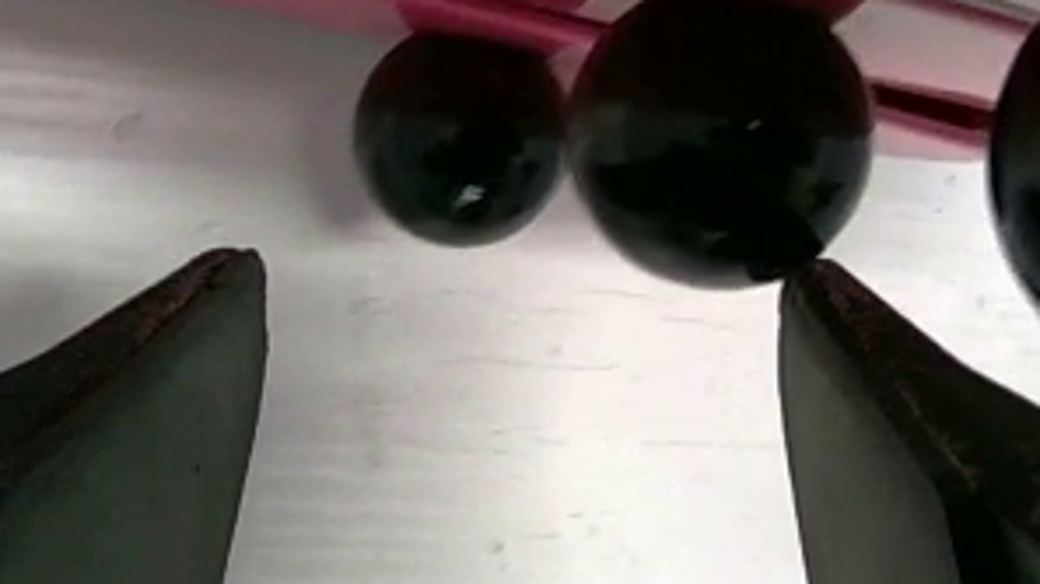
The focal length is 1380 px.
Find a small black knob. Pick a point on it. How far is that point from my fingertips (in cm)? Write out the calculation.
Where the fingertips would meet: pixel (515, 286), depth: about 14.9 cm
Small black knob: pixel (719, 117), depth: about 13.0 cm
Ahead = object depth - fingertip depth = 13.0 - 14.9 = -1.9 cm
Right of the fingertips: about 2.0 cm
Down from the fingertips: about -1.8 cm
Total distance = sqrt(ahead^2 + right^2 + down^2) = sqrt((-1.9)^2 + 2.0^2 + (-1.8)^2) = 3.3 cm
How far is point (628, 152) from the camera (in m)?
0.13
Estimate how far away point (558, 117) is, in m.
0.18
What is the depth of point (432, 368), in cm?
22.6
